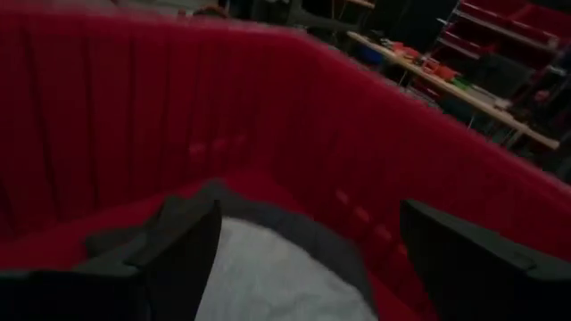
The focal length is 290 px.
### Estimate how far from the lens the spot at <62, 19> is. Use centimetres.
approximately 19 centimetres

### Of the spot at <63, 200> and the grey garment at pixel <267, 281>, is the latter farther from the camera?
no

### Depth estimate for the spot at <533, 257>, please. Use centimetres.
approximately 6 centimetres

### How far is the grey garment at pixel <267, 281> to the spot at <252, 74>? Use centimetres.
approximately 23 centimetres

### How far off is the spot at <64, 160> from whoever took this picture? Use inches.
approximately 10 inches

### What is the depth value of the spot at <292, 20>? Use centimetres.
approximately 288 centimetres

